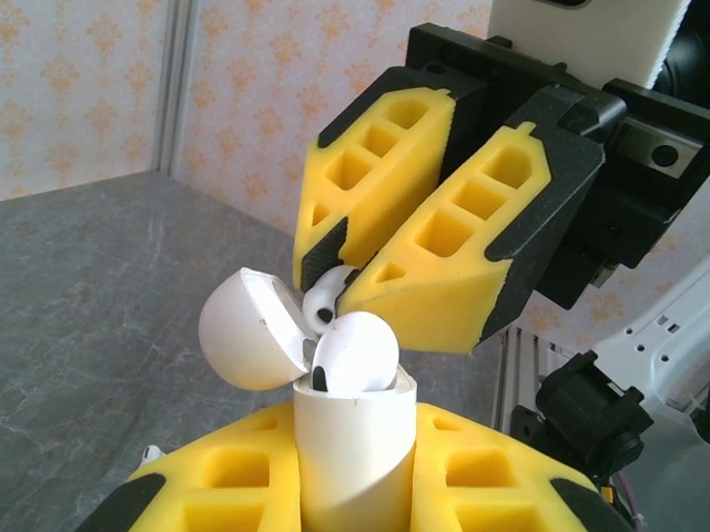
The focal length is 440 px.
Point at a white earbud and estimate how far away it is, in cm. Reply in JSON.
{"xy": [356, 359], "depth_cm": 7.1}
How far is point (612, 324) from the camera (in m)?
0.681
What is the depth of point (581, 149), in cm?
10.0
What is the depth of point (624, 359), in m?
0.377
